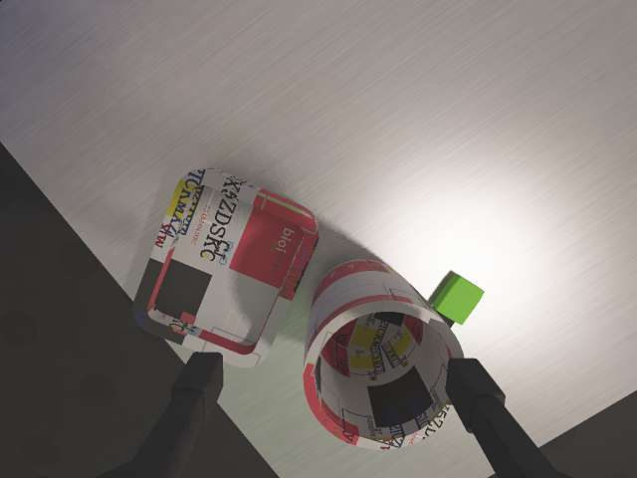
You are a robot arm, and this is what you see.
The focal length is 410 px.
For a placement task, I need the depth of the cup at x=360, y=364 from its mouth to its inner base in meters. 0.072m.
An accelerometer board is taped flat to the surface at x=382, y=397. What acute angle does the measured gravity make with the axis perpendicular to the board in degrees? 89°.
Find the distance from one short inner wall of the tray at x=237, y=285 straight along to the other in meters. 0.075m.
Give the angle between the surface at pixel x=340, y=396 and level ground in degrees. 89°.
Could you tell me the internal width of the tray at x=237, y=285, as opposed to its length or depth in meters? 0.059m.
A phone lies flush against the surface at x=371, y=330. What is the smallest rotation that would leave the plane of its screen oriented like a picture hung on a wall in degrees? 90°.
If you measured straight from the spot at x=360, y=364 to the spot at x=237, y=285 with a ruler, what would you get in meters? 0.079m.
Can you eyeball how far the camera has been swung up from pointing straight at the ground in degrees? 11°.
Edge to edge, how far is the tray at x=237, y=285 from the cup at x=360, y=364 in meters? 0.010m.
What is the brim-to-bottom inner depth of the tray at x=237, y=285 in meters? 0.011m.
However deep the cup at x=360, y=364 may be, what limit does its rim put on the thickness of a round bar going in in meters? 0.054m.
